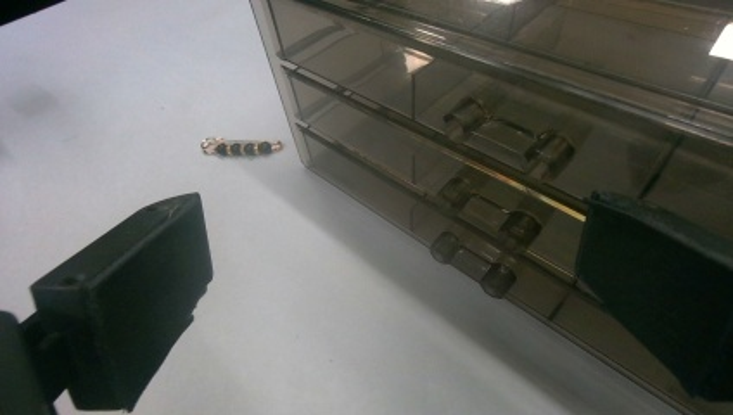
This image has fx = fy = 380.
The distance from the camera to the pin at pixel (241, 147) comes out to 0.24m.
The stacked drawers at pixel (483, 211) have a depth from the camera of 0.14m.
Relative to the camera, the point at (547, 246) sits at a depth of 0.13m.
